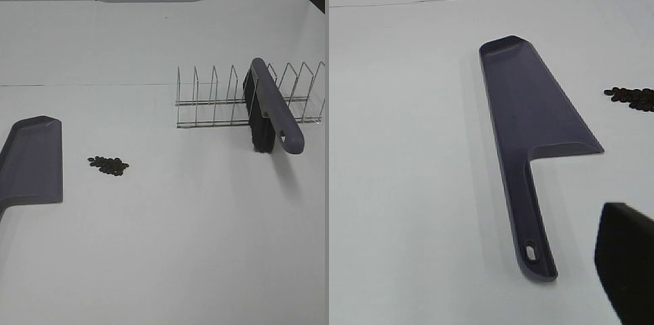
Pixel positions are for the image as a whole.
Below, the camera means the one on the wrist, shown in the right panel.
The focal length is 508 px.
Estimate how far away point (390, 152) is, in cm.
46.7
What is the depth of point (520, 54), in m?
0.554
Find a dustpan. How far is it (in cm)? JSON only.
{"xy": [530, 126], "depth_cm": 48.1}
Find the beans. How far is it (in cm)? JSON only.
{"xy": [640, 98], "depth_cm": 50.6}
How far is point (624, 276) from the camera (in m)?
0.118
